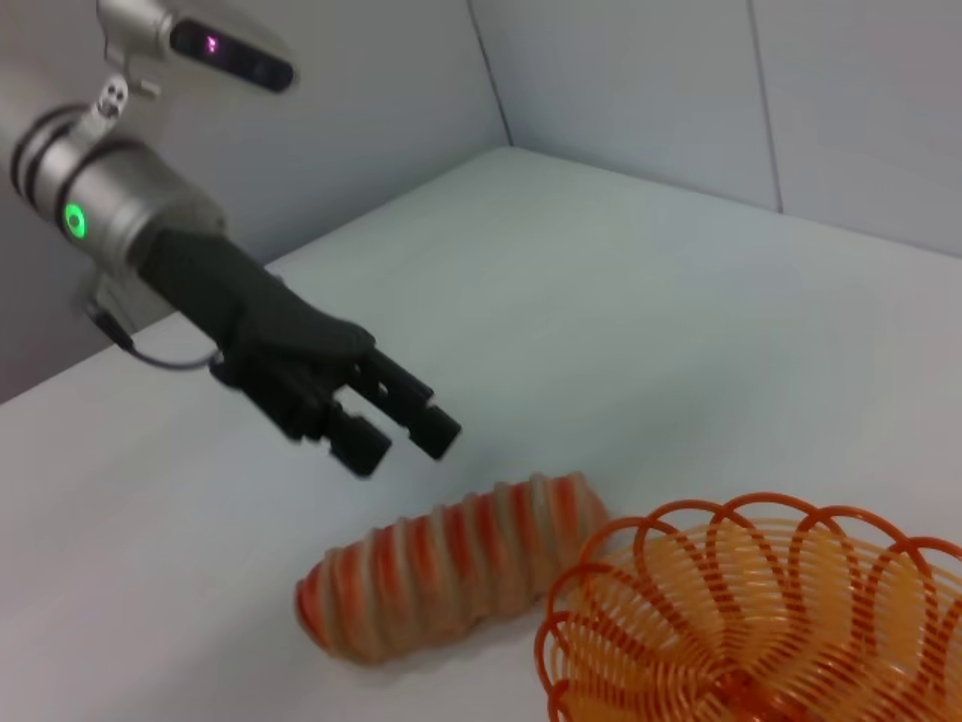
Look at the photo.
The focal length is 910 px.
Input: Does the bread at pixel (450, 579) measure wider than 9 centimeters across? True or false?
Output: false
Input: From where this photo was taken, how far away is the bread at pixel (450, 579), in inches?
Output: About 15.7 inches from the camera.
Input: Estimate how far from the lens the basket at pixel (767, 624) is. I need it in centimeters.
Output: Looks like 34.7 centimeters.
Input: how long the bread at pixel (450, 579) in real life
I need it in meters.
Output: Best guess, 0.142 meters.
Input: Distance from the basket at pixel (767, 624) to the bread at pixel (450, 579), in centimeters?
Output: I'd say 13.3 centimeters.
